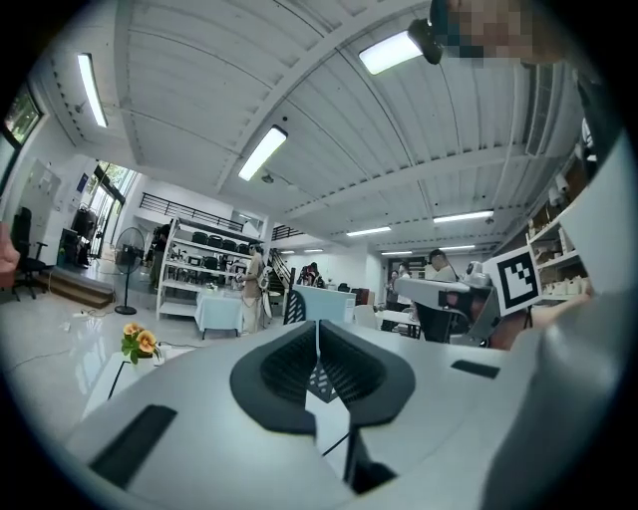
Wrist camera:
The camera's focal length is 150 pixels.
What's the range from the camera to pixel x=225, y=122?
A) 1.41 m
B) 2.51 m
Answer:
A) 1.41 m
Which one is more in the foreground, pixel x=333, y=157 or the file holder at x=291, y=306?
A) the file holder at x=291, y=306
B) pixel x=333, y=157
Answer:
A) the file holder at x=291, y=306
Report the depth value at pixel x=322, y=153.
A) 1.98 m
B) 1.41 m
Answer:
A) 1.98 m
